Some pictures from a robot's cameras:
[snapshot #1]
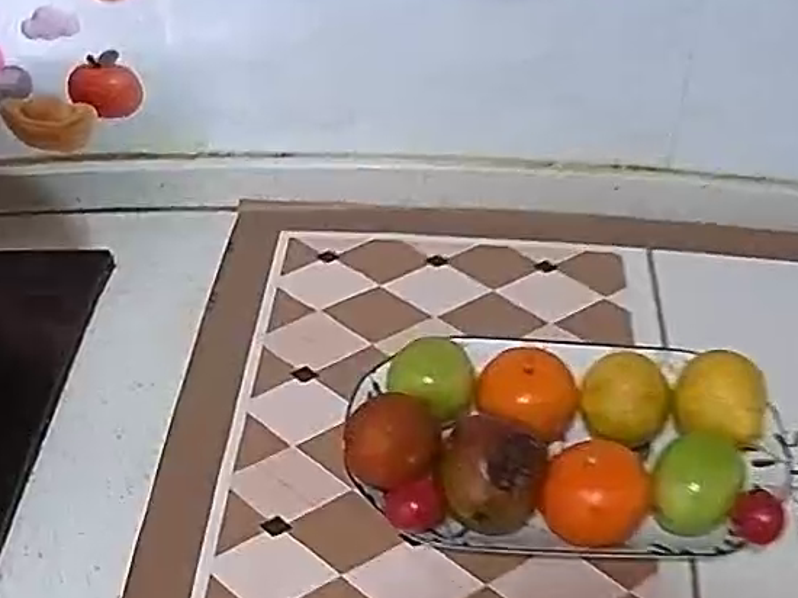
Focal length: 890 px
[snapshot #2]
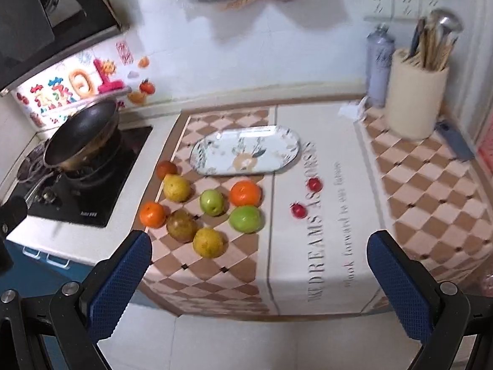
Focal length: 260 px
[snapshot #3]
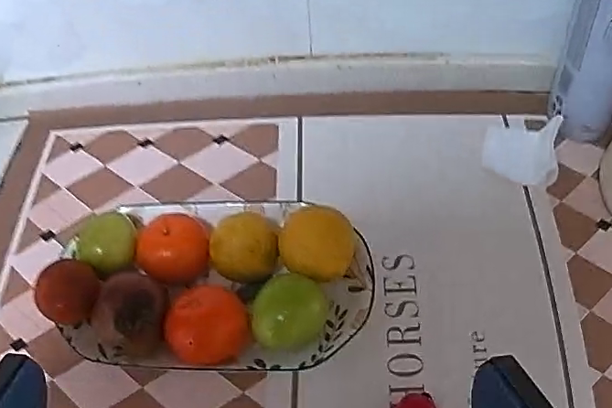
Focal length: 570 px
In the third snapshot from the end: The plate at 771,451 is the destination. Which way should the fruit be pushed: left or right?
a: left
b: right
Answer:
b
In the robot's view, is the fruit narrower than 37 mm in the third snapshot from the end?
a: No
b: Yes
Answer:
a
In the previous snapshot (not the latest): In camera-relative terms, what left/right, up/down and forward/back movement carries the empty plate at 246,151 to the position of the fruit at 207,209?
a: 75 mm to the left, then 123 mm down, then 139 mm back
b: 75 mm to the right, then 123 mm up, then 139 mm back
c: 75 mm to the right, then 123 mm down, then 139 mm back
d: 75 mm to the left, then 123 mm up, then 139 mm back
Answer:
a
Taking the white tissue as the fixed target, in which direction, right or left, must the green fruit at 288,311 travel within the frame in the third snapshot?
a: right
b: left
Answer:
a
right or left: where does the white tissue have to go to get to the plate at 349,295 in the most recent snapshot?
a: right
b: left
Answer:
b
